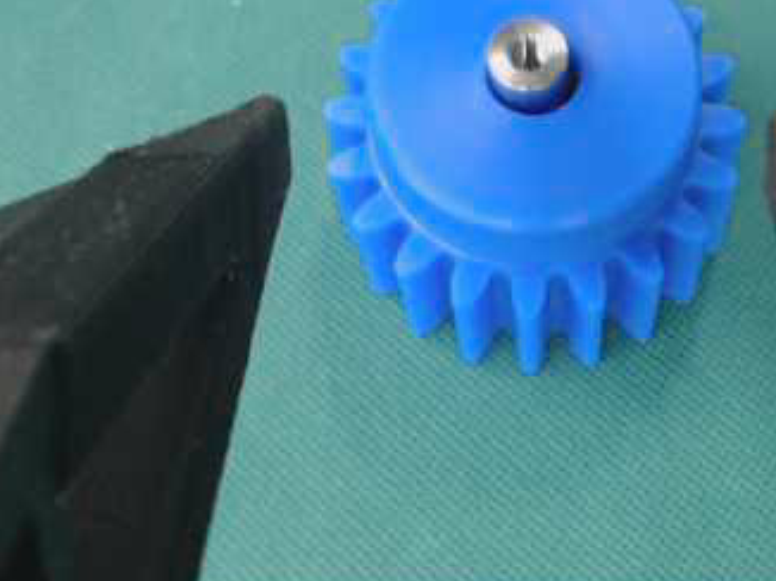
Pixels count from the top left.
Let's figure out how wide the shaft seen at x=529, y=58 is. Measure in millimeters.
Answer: Around 13 mm across.
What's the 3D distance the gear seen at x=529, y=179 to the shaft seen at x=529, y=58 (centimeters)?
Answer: ~1.8 cm
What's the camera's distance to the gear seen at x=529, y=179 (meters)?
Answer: Looks like 0.217 m.
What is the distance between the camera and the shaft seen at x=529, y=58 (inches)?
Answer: I'd say 8.7 in.
